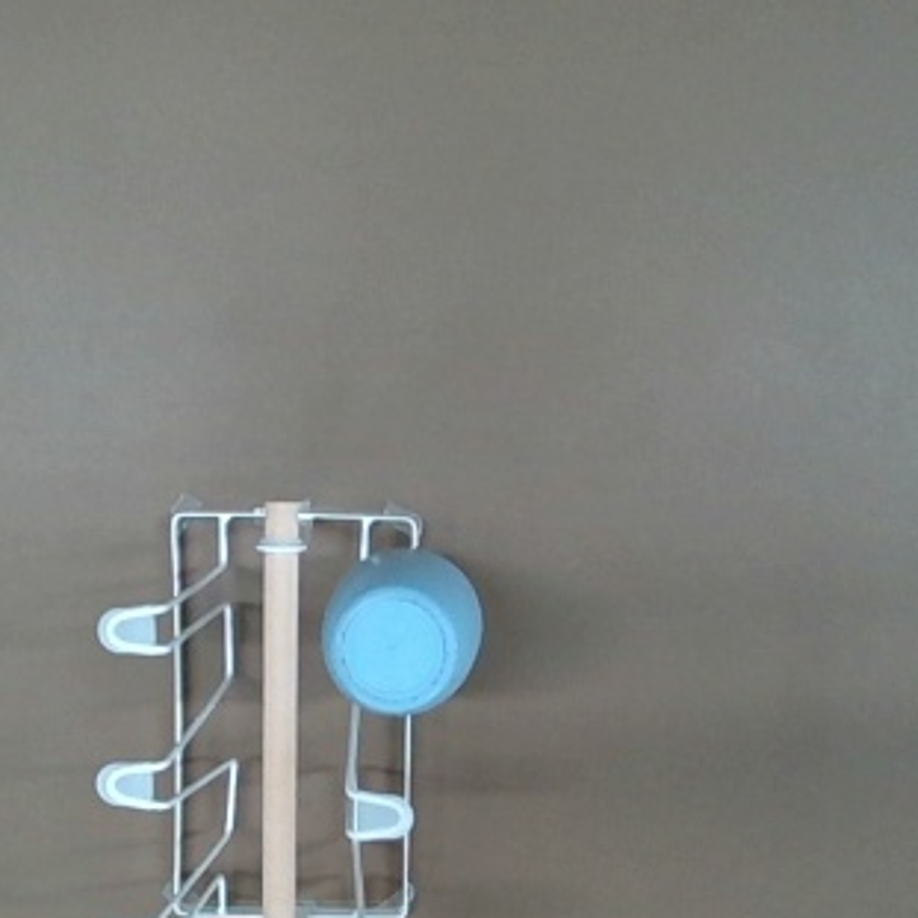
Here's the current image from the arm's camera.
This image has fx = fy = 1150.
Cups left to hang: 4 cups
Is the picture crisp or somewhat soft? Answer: The picture is somewhat soft, with little fine detail.
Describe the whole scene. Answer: A white wire rack with a light wooden bar down its middle stands out against a plain brownish-grey surface. A blue cup hangs on the right side with its base facing the camera, while other looped hooks on the rack are empty. The upper part of the view is bare.
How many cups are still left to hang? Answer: 4 cups
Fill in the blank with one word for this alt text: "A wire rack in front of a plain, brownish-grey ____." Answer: Background
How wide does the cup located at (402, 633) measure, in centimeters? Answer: It measures about 7.0 cm.
